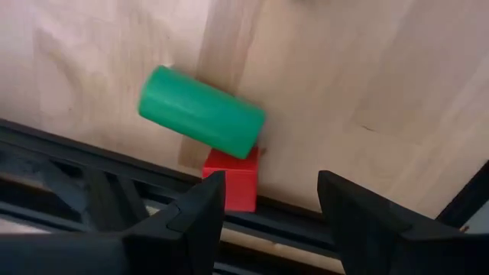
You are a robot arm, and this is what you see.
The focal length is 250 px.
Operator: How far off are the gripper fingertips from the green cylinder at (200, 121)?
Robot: Roughly 4.4 centimetres.
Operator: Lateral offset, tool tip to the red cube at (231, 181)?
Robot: Close to 1.8 centimetres to the left.
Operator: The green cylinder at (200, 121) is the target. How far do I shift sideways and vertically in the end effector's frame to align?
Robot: Go 3.2 centimetres to the left and 2.2 centimetres up.
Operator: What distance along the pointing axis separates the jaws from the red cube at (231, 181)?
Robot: Looks like 2.3 centimetres.
